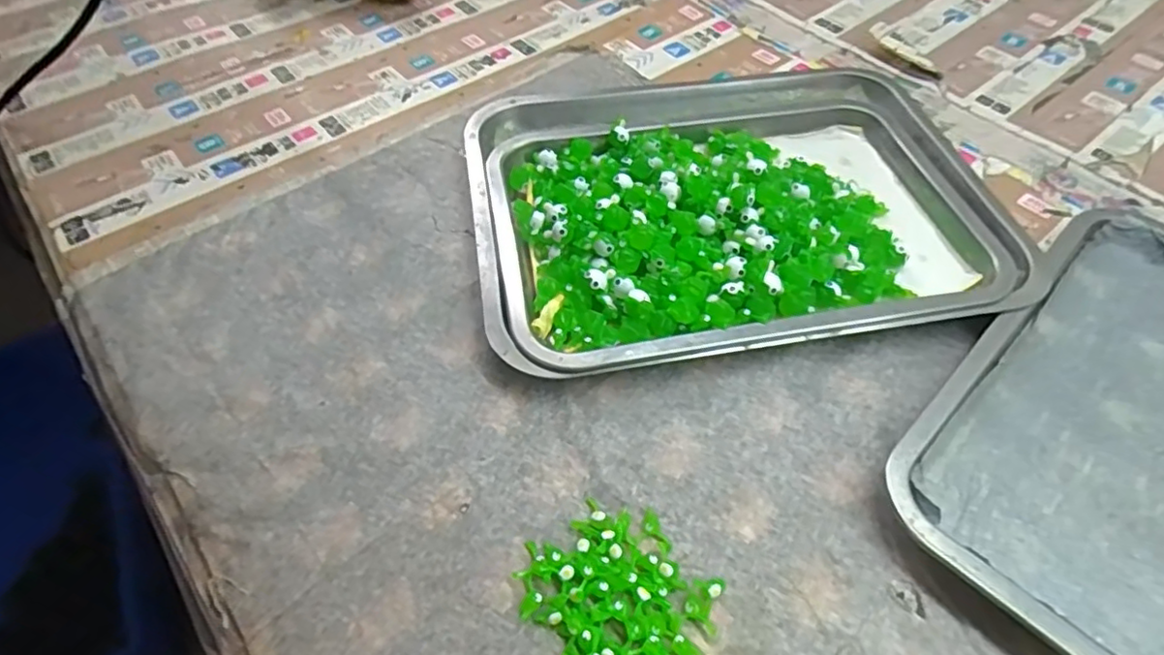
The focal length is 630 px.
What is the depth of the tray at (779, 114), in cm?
44.1
